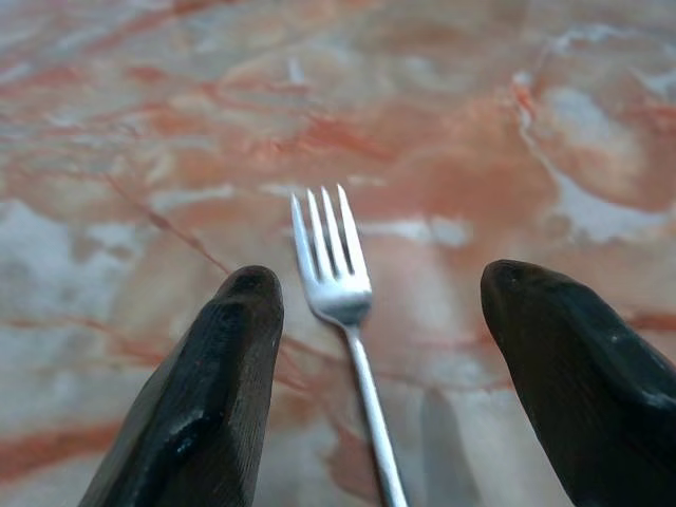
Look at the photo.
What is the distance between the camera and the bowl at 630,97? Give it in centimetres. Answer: Not in this picture.
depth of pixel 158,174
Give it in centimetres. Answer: 19.3
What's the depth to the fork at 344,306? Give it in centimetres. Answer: 14.6
